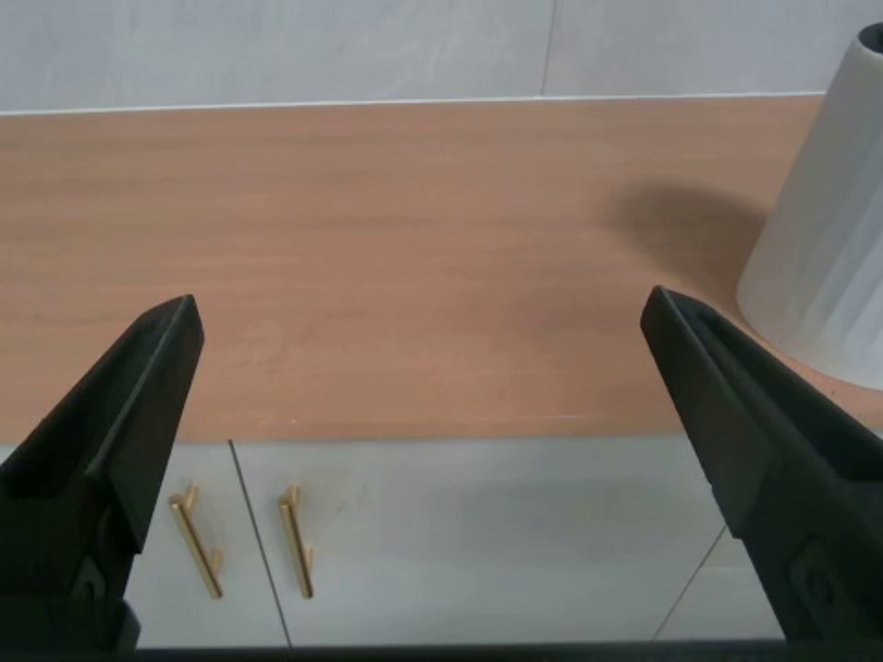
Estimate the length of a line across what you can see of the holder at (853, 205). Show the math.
Physical span ≈ 21.4 cm
Edges: (853, 41), (853, 383)
Apparent span = 383 - 41 = 342 px
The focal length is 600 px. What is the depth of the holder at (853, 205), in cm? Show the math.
Depth = focal length * physical span / apparent span = 600 * 21.4 / 342 = 37.5 cm
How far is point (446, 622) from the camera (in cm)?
63.7
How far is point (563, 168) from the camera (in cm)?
66.1
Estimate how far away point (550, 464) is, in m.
0.419
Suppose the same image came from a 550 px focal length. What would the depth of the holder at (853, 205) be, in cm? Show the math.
Depth = focal length * physical span / apparent span = 550 * 21.4 / 342 = 34.4 cm
